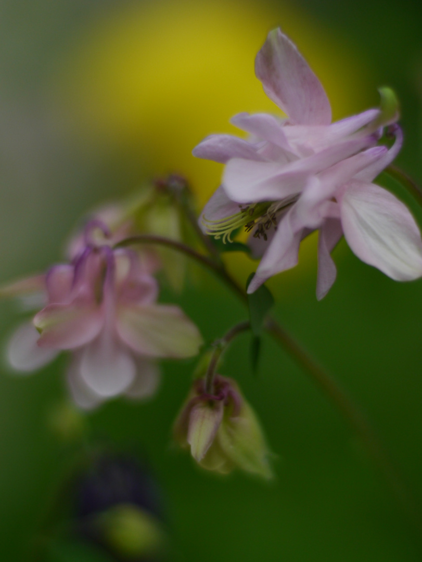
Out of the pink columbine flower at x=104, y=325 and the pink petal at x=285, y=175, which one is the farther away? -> The farther one is the pink columbine flower.
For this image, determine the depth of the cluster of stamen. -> It's about 17.9 cm away.
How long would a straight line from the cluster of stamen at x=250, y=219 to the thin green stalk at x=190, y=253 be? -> The distance is about 1.7 cm.
